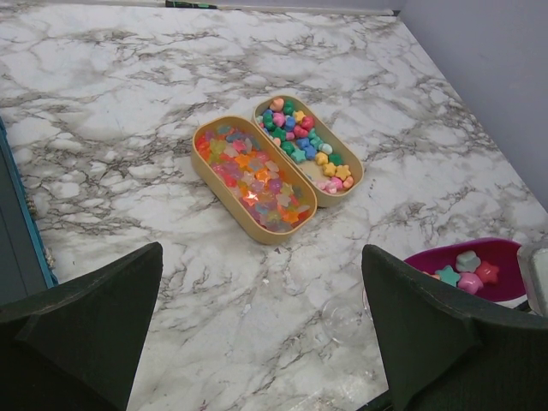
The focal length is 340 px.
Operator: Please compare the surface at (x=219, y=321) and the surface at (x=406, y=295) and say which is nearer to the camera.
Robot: surface at (x=406, y=295)
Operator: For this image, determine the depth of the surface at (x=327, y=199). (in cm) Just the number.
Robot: 47.8
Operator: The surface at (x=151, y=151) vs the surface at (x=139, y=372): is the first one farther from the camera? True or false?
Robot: True.
